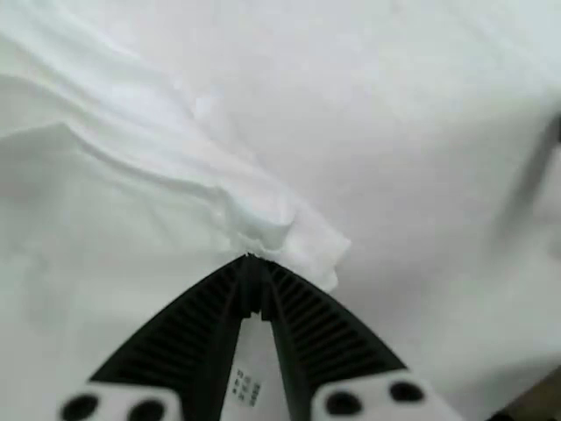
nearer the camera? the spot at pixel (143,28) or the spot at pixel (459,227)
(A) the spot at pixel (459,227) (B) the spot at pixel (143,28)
(B)
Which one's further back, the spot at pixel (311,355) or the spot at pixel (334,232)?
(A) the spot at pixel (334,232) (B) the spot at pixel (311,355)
(A)
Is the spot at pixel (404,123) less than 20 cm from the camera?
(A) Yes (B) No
(A)
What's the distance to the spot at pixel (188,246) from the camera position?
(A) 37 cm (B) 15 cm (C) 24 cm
(B)
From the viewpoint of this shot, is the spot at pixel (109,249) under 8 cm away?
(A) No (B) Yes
(A)
